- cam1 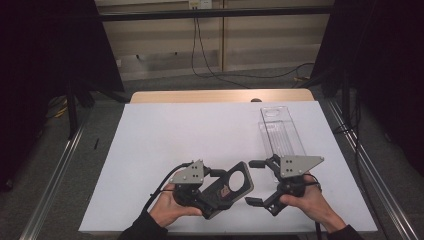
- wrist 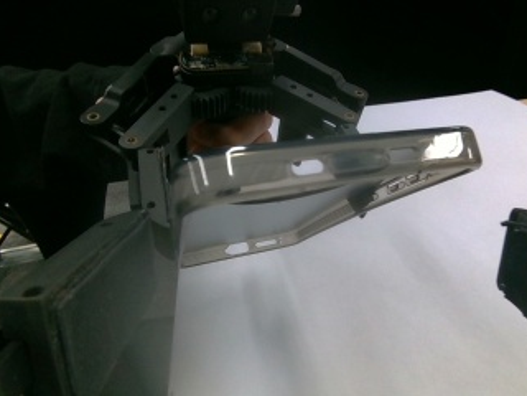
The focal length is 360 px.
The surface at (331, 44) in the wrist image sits 84.8 cm from the camera.
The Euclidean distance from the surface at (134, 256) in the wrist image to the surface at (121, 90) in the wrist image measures 10.9 cm.
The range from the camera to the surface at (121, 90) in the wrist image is 16.3 cm.
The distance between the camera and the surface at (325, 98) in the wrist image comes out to 18.1 cm.
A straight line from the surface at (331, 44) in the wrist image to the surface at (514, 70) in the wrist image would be 67.3 cm long.
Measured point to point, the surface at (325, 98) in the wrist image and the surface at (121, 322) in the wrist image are 14.4 cm apart.
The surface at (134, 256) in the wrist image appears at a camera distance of 7.9 cm.
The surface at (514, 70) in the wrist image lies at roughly 106.8 cm from the camera.
